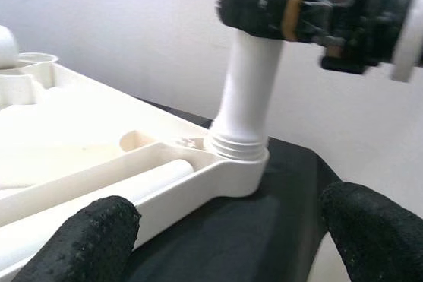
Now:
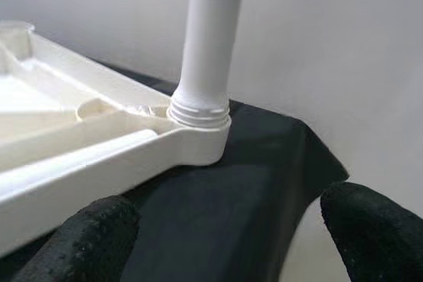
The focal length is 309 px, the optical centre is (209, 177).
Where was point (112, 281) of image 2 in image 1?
on the gripper
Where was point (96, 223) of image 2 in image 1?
on the gripper
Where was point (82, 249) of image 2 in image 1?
on the gripper
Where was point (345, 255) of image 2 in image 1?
on the gripper
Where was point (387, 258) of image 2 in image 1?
on the gripper
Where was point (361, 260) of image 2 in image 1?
on the gripper
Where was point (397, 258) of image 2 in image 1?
on the gripper
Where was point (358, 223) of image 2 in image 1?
on the gripper
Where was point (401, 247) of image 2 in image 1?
on the gripper
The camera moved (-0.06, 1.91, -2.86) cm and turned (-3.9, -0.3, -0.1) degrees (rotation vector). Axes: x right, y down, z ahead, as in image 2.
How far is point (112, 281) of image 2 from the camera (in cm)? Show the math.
Same point in image 1: it moves with the camera, so can't triangulate
Depth by eye ≈ 7.8 cm
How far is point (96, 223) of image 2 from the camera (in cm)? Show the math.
Same point in image 1: it moves with the camera, so can't triangulate
Depth by eye ≈ 7.5 cm
